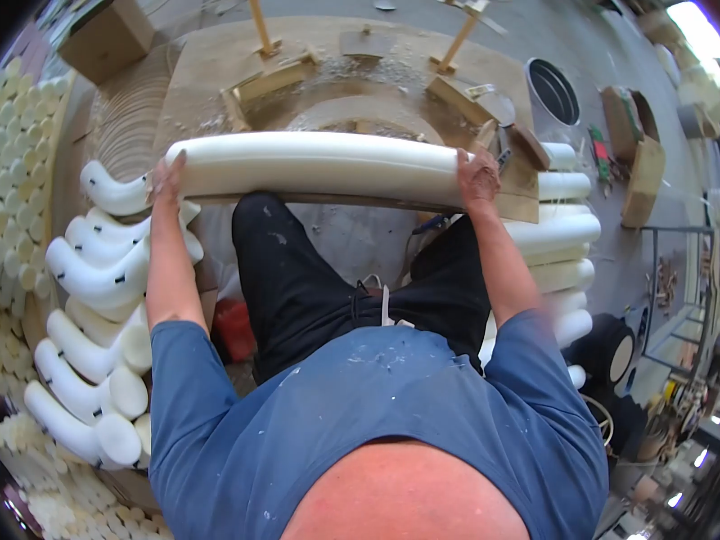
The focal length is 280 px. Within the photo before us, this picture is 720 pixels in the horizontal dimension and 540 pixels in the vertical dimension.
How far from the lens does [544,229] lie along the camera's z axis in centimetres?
96.1

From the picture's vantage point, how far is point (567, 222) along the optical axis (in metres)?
0.948

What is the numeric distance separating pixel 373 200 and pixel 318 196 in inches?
4.63

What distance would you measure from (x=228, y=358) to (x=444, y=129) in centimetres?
112.1

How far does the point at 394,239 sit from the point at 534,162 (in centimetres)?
59.6

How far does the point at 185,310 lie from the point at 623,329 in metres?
1.727

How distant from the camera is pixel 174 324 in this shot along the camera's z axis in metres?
0.313

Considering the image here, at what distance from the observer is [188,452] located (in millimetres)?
175

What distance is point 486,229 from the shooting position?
45.0cm

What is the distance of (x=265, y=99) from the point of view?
58.7 cm

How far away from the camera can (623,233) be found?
125.6 cm

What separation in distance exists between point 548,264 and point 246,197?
118.5 cm

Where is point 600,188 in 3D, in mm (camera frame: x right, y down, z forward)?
(1460, -522, 1164)

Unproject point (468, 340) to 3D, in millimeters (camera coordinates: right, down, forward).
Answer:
(223, 143, 526)

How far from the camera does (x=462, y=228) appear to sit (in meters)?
0.606

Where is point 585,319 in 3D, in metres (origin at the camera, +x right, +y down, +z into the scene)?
(1.107, 0.231, 1.015)

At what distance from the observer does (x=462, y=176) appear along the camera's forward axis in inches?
19.45

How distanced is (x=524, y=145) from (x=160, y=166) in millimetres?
954
